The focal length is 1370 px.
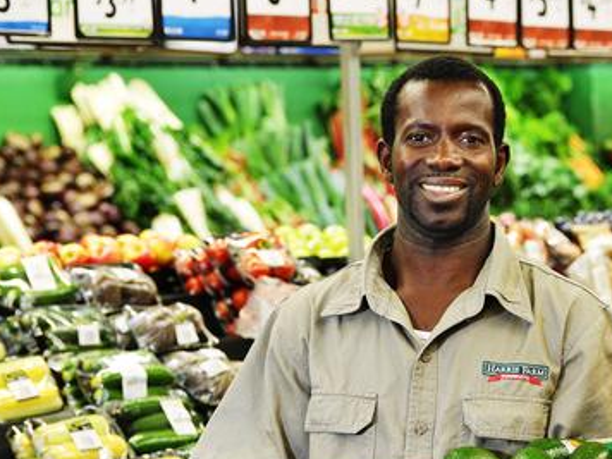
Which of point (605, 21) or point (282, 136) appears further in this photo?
point (282, 136)

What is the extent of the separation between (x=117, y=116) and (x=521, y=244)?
2.28 metres

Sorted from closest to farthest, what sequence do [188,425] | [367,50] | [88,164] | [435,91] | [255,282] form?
[435,91], [188,425], [255,282], [367,50], [88,164]

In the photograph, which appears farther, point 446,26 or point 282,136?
point 282,136

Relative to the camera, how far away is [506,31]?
5.13 meters

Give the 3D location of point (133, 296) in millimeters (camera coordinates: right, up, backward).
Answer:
(-549, -214, -4403)

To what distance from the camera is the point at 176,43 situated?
14.3 ft

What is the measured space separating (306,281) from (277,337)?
92.7 inches

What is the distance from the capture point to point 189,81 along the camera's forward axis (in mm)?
7241

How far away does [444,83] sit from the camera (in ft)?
7.38

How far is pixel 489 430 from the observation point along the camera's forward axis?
2.20 meters

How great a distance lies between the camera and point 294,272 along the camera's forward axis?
4.70m

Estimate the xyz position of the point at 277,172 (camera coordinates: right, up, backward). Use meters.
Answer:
(-0.14, 0.28, -6.88)

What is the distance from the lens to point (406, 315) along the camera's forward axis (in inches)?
90.6

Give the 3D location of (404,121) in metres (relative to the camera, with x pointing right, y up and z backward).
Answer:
(0.16, 0.18, -2.28)

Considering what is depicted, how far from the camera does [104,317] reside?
4.26 m

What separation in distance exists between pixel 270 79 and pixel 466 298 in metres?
5.30

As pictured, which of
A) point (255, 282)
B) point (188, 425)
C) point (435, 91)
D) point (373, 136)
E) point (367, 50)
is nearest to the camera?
point (435, 91)

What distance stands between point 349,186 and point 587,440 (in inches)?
96.1

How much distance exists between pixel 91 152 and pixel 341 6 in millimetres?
2179

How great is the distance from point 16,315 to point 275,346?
2.03 m

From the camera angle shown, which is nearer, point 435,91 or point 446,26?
point 435,91

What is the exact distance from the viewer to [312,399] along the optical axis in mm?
2308
